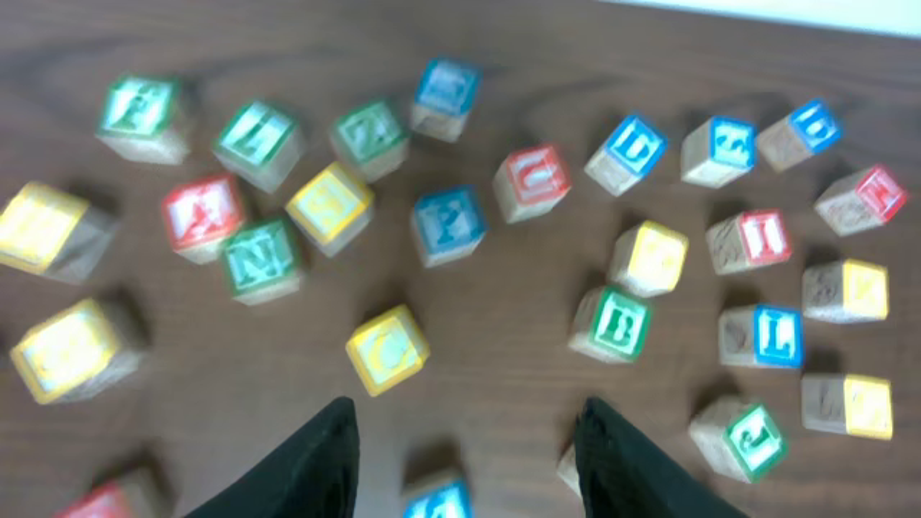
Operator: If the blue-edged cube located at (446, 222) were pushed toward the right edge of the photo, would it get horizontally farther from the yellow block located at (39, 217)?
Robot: yes
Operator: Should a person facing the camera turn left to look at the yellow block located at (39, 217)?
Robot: no
